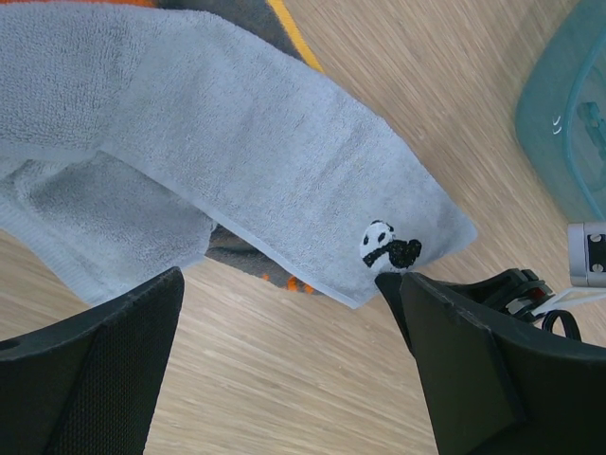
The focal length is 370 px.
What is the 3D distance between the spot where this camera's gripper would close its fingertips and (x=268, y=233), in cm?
12.9

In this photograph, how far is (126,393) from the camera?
97 millimetres

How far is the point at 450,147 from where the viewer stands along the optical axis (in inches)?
14.09

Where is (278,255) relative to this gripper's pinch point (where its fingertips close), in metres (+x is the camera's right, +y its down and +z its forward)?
(-0.016, 0.001, 0.135)

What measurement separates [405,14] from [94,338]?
0.324 metres

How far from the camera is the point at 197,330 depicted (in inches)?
11.57

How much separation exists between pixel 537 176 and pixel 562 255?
5.48 inches

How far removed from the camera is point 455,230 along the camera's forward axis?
1.154 ft

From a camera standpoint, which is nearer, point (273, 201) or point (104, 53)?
point (104, 53)

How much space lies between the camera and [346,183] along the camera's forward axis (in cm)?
28.9

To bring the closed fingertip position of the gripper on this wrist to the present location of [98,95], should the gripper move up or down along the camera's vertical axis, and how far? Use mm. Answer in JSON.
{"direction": "up", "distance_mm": 82}

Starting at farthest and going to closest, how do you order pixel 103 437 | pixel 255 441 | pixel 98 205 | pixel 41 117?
pixel 255 441 → pixel 98 205 → pixel 41 117 → pixel 103 437

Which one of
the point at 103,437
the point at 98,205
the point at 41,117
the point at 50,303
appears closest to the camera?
the point at 103,437

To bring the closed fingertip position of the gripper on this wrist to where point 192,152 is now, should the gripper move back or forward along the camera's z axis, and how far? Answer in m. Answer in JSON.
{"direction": "forward", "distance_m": 0.089}

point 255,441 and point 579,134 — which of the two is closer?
point 255,441

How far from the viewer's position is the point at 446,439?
0.105 metres

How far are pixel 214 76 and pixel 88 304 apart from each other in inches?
6.91

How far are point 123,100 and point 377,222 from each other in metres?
0.205

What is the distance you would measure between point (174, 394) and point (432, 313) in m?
0.259

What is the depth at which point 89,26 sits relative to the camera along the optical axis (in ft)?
0.548

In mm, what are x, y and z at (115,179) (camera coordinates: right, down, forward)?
(-115, -30, 225)

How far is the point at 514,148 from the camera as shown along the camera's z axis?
0.399 meters

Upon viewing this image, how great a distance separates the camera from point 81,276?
0.245 m

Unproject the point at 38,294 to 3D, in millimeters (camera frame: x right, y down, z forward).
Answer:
(-173, 42, 239)

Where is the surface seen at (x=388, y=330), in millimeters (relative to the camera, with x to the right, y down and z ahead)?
(88, 105, 386)

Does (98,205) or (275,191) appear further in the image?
(275,191)

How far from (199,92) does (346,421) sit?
35.1cm
